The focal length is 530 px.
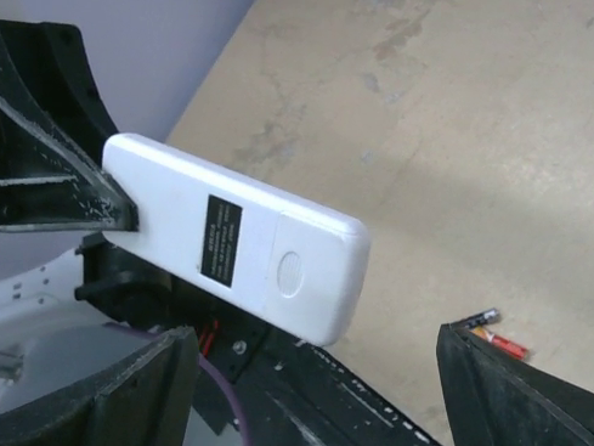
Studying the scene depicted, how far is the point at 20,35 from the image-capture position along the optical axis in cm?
26.8

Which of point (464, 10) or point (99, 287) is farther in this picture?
point (464, 10)

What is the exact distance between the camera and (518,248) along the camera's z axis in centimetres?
41.0

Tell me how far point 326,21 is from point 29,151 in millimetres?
488

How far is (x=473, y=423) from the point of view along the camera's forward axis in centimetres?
11.6

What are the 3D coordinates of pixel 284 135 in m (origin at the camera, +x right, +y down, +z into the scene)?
(-0.013, -0.102, 0.623)

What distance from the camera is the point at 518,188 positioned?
429 millimetres

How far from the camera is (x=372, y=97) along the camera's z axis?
56.4 centimetres

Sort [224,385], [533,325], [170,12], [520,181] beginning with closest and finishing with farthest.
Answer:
[533,325] < [520,181] < [224,385] < [170,12]

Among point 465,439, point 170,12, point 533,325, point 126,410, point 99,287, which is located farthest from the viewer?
point 170,12

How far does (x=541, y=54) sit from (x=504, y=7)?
74 millimetres

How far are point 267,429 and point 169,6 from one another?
0.559 meters

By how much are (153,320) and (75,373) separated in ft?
0.841

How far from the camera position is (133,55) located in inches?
28.52

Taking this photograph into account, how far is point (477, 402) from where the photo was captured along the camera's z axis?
4.42 inches

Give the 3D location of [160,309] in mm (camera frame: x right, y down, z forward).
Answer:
(-126, 80, 494)

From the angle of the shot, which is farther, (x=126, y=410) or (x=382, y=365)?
(x=382, y=365)

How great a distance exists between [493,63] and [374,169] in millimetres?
149

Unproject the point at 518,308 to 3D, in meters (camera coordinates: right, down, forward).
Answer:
(0.170, 0.065, 0.393)

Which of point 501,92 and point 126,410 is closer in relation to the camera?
point 126,410

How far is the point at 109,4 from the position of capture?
68.2cm

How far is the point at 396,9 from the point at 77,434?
59.9 cm

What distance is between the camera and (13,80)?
0.250m
